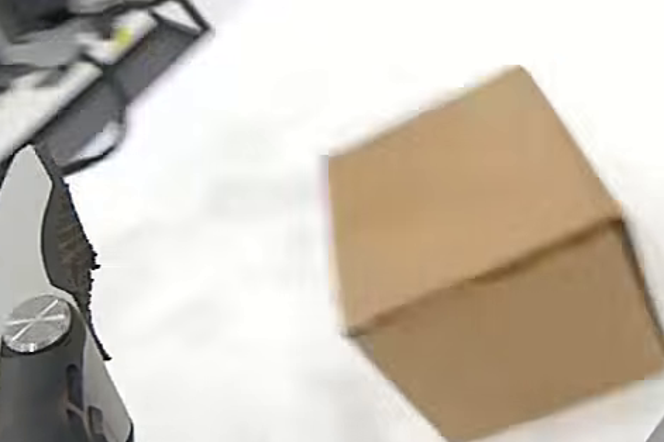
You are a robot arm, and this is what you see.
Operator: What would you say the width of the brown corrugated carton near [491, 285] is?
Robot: 82mm.
